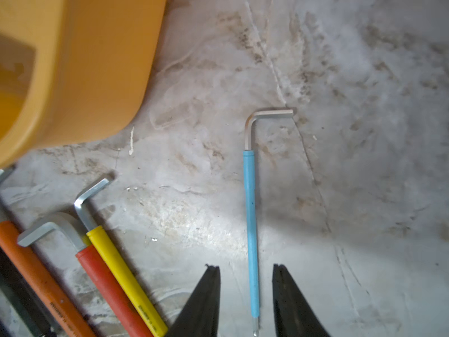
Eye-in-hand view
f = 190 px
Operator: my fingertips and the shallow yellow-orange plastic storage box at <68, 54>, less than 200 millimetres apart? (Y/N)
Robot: Y
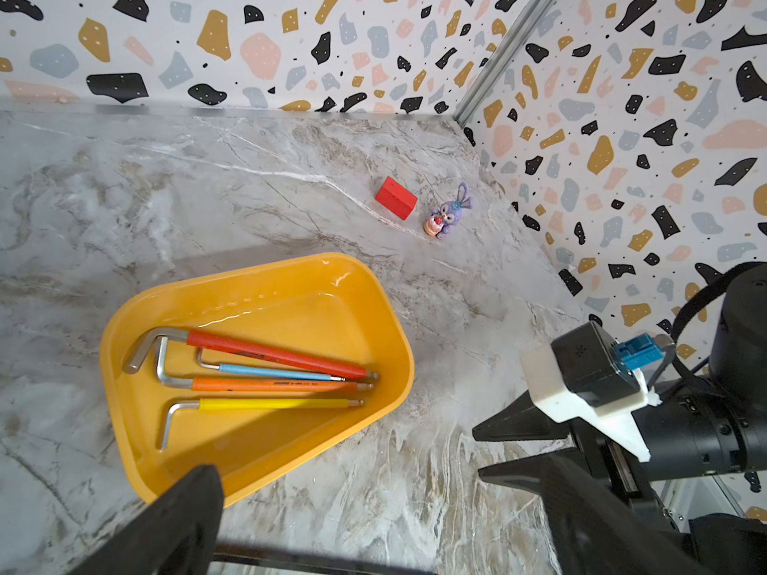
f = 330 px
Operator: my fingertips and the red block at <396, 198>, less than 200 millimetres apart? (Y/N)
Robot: N
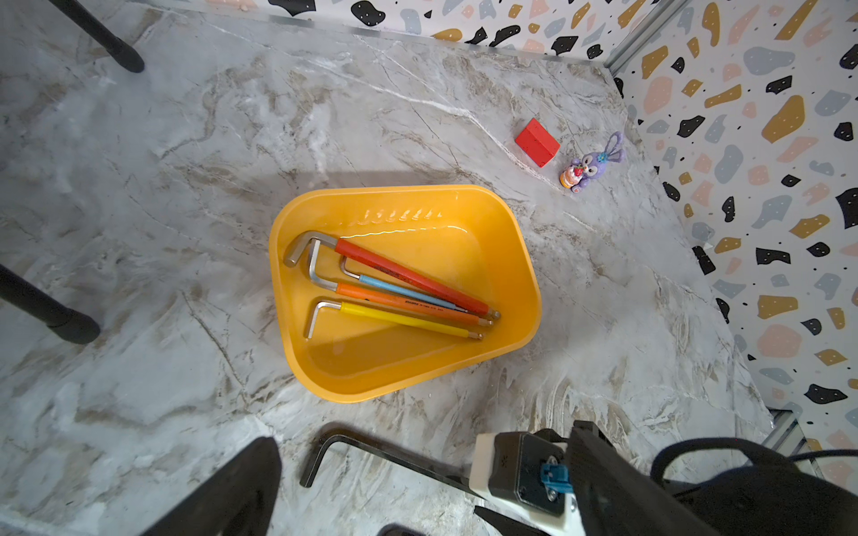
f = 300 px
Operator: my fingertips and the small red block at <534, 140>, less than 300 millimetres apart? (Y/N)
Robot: N
